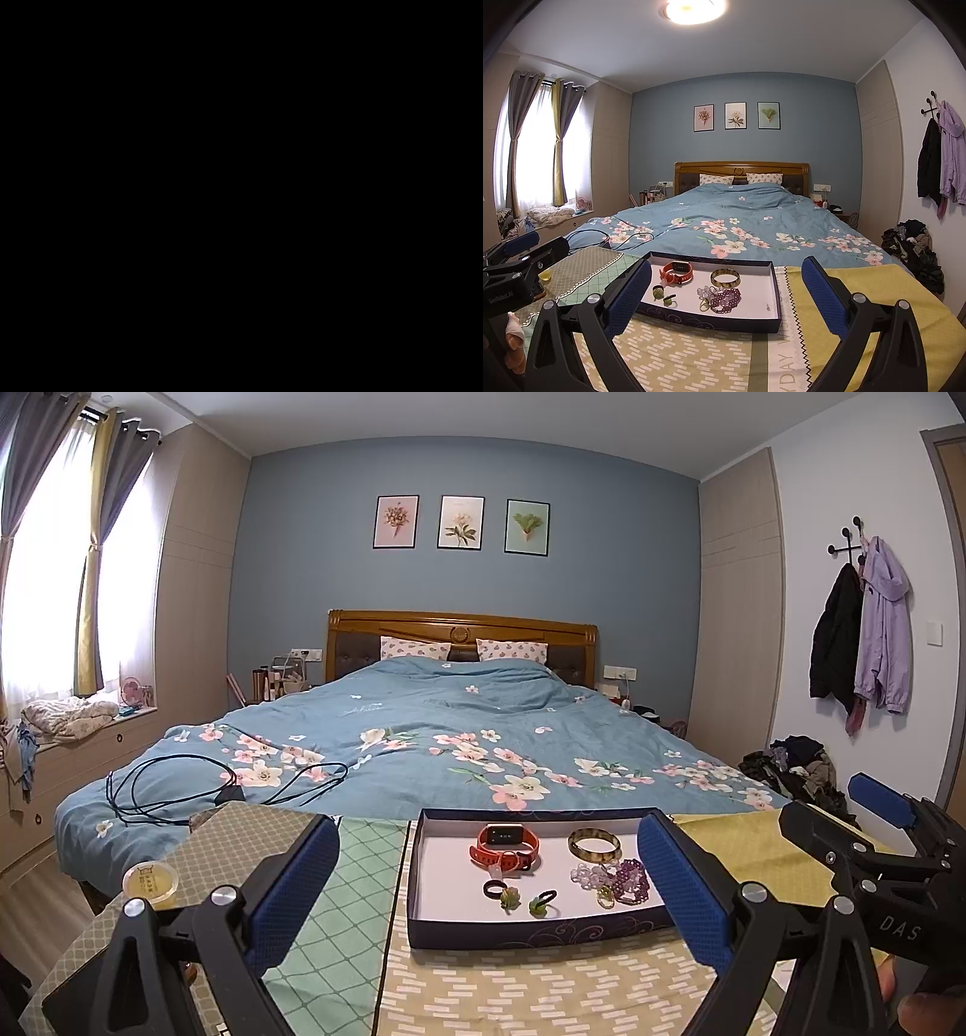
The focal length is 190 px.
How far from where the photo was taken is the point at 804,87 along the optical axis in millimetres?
2038

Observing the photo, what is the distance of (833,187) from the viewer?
7.323ft

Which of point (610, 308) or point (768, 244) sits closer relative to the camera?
point (610, 308)

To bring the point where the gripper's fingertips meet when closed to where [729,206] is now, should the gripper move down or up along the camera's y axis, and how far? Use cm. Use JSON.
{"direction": "up", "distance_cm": 5.9}

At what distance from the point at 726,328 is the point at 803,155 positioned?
242.5 centimetres

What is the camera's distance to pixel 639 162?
8.978 feet

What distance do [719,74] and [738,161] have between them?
1.41 meters

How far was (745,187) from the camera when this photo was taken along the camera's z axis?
6.968 ft

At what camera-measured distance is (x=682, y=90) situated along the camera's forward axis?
238.2 centimetres

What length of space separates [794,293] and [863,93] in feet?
9.38

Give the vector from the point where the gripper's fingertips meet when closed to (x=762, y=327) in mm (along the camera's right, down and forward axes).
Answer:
(52, 134, 94)

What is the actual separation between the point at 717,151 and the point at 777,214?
1.50 meters

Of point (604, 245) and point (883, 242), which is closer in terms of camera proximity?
point (604, 245)

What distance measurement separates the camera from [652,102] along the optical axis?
2509 millimetres

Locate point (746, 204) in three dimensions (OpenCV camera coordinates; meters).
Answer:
(0.192, -0.039, 1.654)

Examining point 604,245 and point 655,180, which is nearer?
point 604,245

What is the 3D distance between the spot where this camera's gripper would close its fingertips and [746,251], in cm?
56.8

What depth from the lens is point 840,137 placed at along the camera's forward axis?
207.2 centimetres

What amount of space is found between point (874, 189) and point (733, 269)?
233.6 centimetres

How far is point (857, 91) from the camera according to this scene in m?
1.81

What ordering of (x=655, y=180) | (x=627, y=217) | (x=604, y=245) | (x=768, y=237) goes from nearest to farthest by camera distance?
(x=604, y=245)
(x=768, y=237)
(x=627, y=217)
(x=655, y=180)

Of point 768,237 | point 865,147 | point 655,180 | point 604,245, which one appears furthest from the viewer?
point 655,180

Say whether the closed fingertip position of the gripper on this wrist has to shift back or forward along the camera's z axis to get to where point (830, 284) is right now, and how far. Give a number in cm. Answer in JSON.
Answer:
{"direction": "back", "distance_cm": 5.3}

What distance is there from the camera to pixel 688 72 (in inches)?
83.85

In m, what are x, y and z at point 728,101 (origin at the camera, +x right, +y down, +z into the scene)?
(0.047, -1.514, 2.293)

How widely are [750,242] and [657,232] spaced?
53.8 centimetres

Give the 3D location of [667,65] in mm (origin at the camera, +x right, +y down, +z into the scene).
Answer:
(-771, -1924, 1827)
